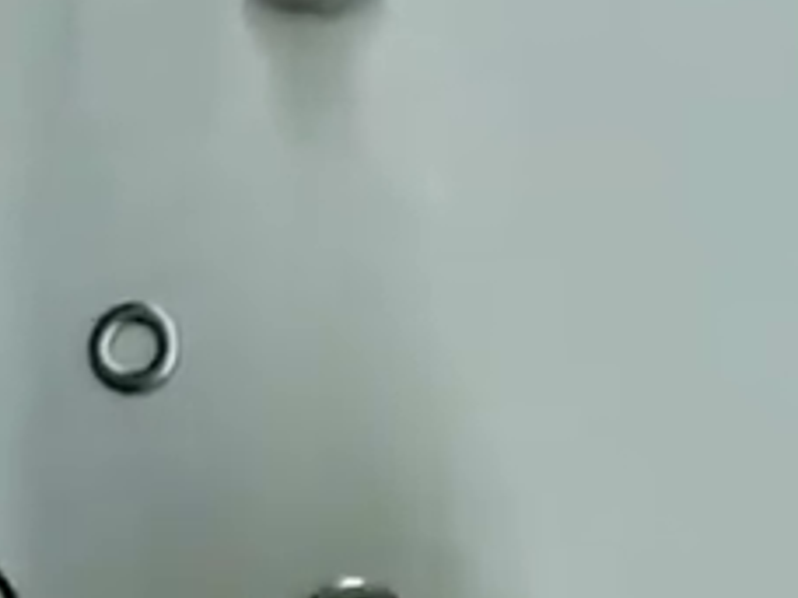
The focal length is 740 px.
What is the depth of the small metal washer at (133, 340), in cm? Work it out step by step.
True size ≈ 1.9 cm
Edge pixels: (133, 302), (133, 393)
Size in pixels = 393 - 302 = 91 px
Depth = focal length * true size / size in pixels = 740 * 1.9 / 91 = 15.5 cm
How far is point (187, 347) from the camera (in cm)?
14.9
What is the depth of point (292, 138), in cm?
16.3
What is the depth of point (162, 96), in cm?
16.5
